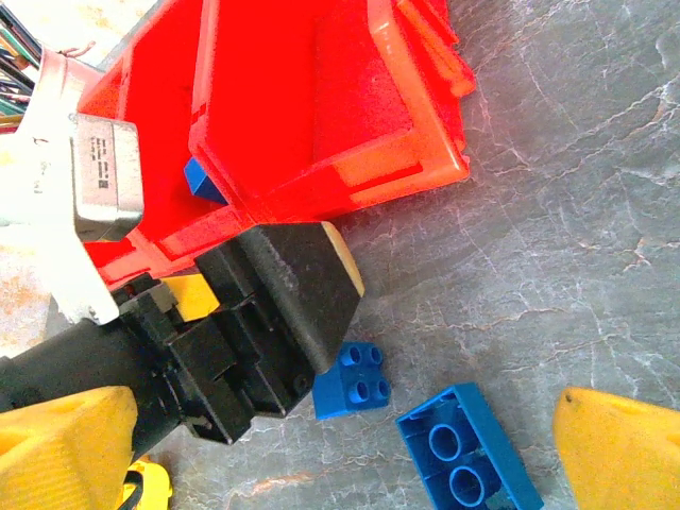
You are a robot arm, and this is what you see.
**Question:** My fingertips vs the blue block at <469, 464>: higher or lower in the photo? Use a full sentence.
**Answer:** In the photo, the fingertips appear higher than the blue block at <469, 464>.

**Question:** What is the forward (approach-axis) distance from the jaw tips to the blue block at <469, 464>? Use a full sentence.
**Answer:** Looking down the gripper's axis, the fingertips are behind the blue block at <469, 464> by 1.3 in.

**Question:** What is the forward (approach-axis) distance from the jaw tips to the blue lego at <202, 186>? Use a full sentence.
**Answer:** Looking down the gripper's axis, the fingertips are behind the blue lego at <202, 186> by 8.7 in.

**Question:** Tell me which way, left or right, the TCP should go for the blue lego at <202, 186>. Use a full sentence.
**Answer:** For alignment with the blue lego at <202, 186>, the direction of travel is left.

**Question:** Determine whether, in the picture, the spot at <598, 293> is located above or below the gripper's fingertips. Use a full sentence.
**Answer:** The spot at <598, 293> appears above the gripper's fingertips in the picture.

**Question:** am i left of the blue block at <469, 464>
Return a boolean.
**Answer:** true

